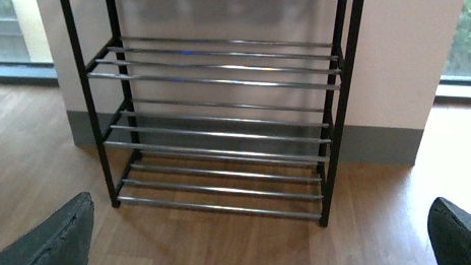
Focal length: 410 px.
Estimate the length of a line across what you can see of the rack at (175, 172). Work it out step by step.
Actual size: about 53.0 cm
Edges: (80, 79), (350, 79)
Size in pixels = 350 - 80 = 270 px
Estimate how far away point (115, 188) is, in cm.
99.2
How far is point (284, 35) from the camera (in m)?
0.94
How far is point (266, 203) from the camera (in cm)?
95.9
